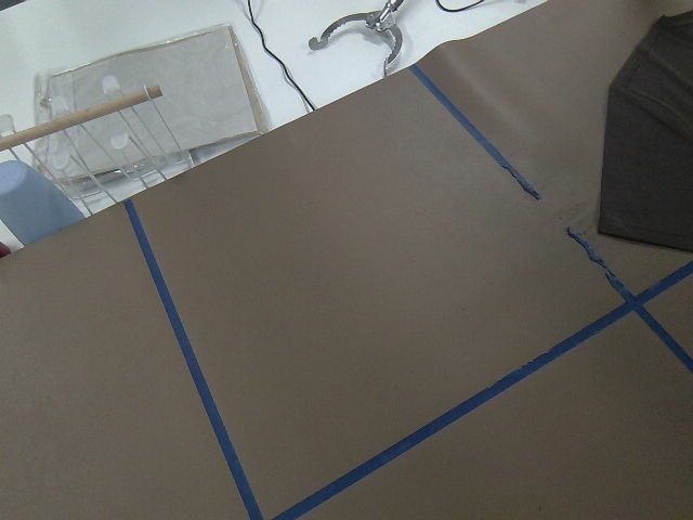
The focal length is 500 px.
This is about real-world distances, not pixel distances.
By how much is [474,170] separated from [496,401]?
26.3 cm

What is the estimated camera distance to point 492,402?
458 mm

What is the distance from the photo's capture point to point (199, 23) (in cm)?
91.5

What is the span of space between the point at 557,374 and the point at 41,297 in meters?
0.541

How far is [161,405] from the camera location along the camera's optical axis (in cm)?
48.4

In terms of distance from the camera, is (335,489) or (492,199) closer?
(335,489)

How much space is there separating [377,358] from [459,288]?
111 millimetres

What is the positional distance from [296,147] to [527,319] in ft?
1.100

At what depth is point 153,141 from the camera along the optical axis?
0.764 m

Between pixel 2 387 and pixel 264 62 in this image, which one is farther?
pixel 264 62

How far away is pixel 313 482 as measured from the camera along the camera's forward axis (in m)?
0.440

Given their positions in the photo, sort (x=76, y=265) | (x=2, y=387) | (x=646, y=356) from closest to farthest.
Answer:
(x=646, y=356) → (x=2, y=387) → (x=76, y=265)

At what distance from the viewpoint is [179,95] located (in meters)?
0.819

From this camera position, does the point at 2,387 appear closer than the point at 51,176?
Yes

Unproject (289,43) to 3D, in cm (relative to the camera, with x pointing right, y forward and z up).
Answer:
(-9.9, 86.9, 37.8)

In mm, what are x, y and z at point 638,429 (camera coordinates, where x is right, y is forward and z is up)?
(253, 436, -145)

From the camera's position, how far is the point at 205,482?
1.470 feet

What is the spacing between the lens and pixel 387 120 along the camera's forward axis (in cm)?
62.9

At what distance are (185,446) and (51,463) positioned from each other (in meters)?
0.128

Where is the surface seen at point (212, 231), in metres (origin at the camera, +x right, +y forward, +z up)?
(-0.153, 0.574, 0.036)

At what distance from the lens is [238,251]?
1.829 ft

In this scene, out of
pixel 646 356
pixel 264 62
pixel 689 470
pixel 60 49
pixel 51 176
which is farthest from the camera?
pixel 60 49

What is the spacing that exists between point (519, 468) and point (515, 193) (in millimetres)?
288
